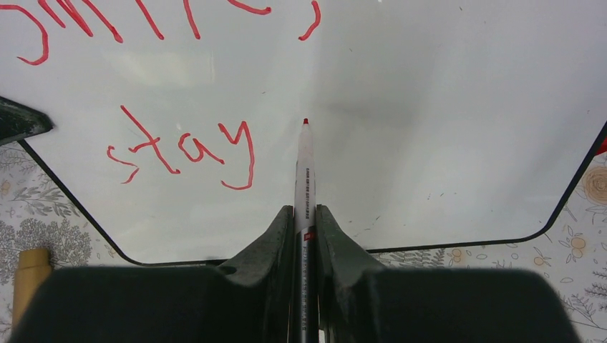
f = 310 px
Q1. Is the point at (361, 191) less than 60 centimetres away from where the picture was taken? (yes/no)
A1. yes

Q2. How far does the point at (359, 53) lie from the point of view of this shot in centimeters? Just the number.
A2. 17.9

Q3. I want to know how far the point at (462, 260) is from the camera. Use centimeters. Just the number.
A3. 31.4

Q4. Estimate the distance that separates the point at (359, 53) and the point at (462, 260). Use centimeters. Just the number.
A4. 24.4

